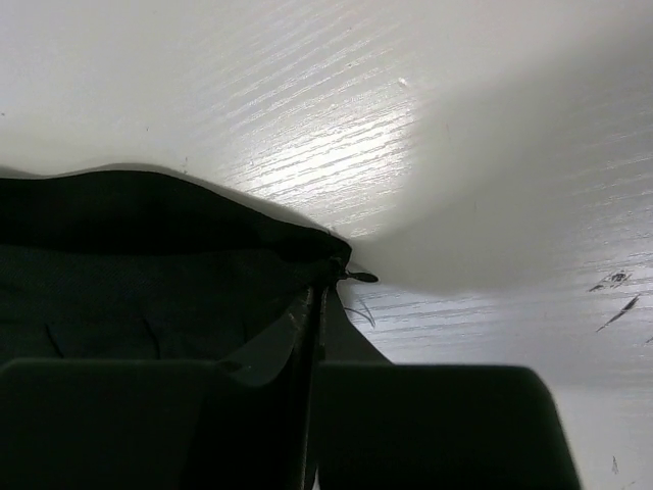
Question: Which would the camera see as farther away: the surface at <279, 295> or the surface at <531, 18>? Tell me briefly.
Answer: I'd go with the surface at <279, 295>.

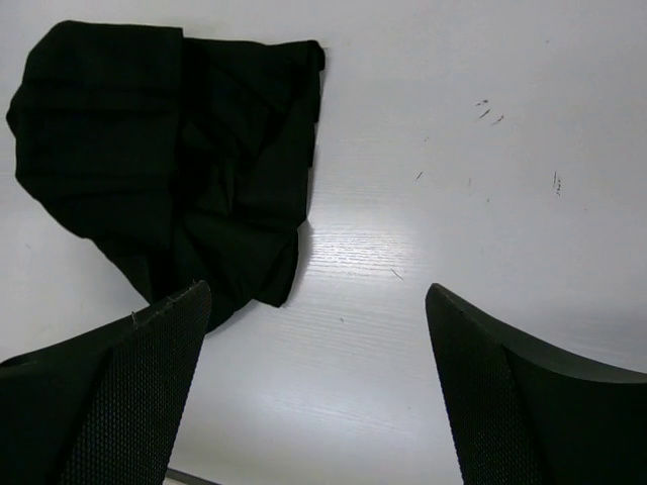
Question: Which would the camera see as farther away: the surface at <459, 450> or the surface at <42, 119>? Tell me briefly.
Answer: I'd go with the surface at <42, 119>.

